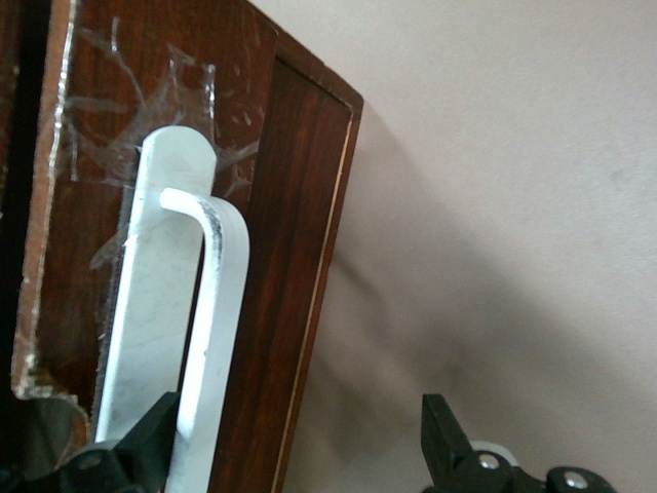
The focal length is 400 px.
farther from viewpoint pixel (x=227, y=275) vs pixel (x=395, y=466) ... Pixel (x=395, y=466).
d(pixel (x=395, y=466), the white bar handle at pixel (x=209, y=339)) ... 20cm.
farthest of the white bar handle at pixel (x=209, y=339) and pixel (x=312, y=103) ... Pixel (x=312, y=103).
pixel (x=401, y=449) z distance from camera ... 27cm.
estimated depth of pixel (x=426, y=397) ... 14cm.
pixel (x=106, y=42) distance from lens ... 12cm.
